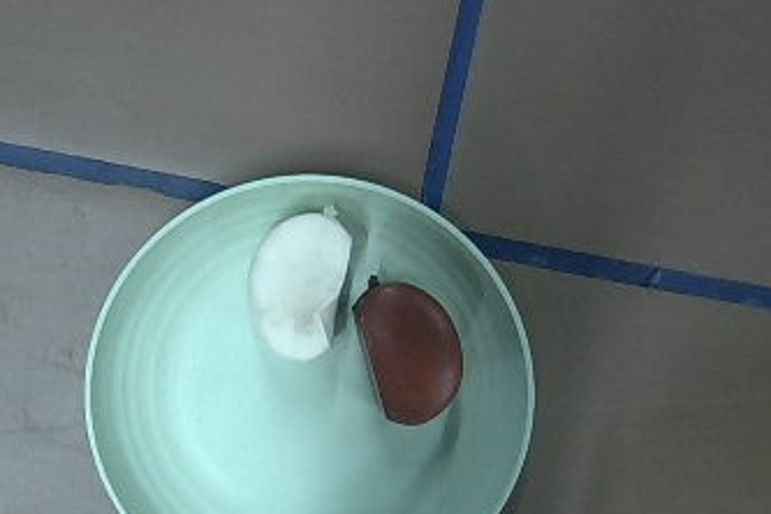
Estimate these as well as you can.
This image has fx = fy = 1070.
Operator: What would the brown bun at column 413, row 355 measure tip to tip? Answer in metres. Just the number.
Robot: 0.061
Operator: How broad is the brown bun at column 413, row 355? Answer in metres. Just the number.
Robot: 0.040
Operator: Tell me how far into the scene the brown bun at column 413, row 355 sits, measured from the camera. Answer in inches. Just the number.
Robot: 18.1
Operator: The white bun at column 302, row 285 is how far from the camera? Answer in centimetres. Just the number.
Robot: 45.8
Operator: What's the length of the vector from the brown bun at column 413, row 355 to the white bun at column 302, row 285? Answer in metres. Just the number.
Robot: 0.056
